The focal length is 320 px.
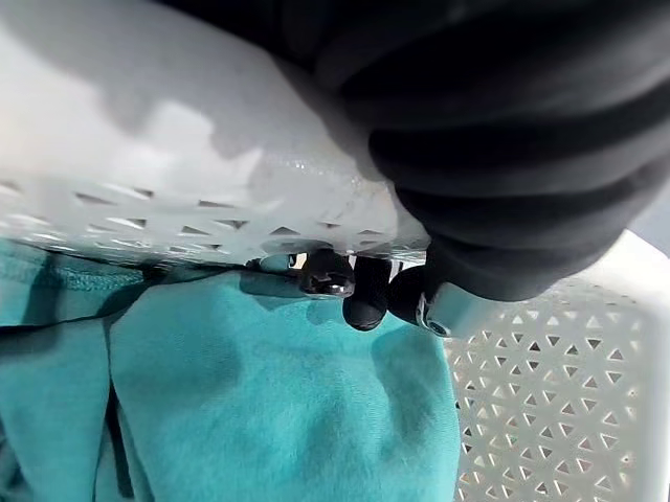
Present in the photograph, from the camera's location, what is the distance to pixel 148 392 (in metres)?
0.100

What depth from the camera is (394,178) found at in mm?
61

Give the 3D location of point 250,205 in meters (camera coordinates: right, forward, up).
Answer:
(-0.020, 0.068, 0.012)

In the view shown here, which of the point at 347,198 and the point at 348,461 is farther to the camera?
the point at 348,461

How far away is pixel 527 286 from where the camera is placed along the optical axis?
0.251 feet

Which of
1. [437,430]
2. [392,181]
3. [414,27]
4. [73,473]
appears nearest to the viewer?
[414,27]

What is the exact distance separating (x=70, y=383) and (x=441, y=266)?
12.0 centimetres

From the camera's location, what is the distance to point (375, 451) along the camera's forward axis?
11.0cm

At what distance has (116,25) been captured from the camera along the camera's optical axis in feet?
0.130

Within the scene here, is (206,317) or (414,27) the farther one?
(206,317)

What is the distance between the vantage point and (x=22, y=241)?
0.095 m

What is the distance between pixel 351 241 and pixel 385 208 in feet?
0.071

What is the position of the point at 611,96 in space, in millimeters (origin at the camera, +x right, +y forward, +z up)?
(34, 40, 21)

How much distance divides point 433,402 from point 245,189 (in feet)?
0.382

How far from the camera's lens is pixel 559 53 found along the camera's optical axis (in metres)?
0.036

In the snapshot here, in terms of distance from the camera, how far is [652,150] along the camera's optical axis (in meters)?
0.043

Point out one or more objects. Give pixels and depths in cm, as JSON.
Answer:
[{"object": "teal cloth", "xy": [262, 408], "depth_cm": 10.3}]

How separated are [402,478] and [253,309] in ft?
0.258
